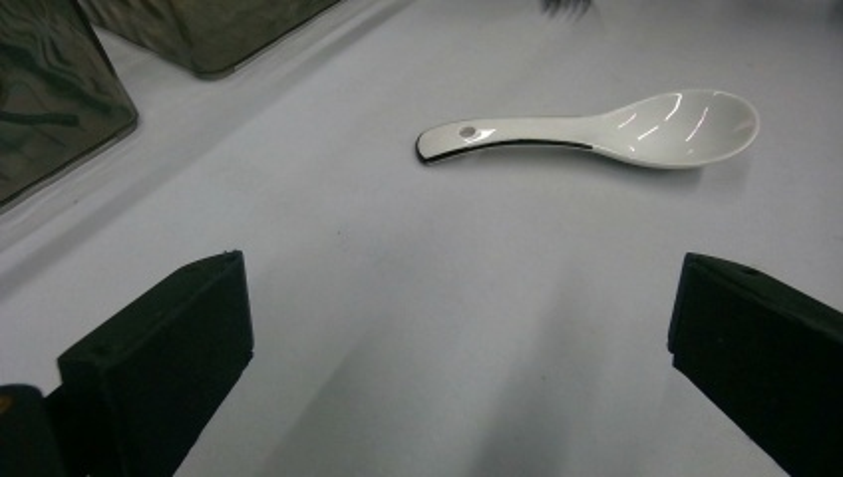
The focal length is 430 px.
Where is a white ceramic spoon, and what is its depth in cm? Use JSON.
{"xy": [597, 128], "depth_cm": 17.7}
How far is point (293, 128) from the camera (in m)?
0.18
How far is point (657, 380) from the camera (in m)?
0.13
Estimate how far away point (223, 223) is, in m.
0.15
